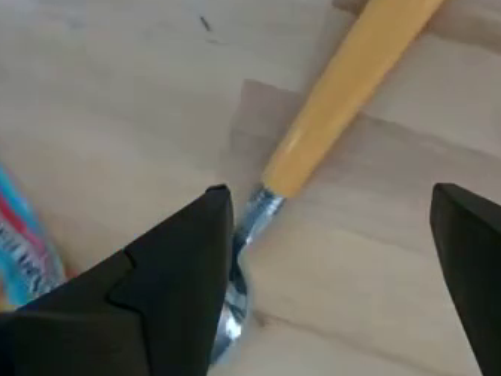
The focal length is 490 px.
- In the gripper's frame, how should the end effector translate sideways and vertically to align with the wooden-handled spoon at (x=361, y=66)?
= 0.009 m to the right, 0.021 m up
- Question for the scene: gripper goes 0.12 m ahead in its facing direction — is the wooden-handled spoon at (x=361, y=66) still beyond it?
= no
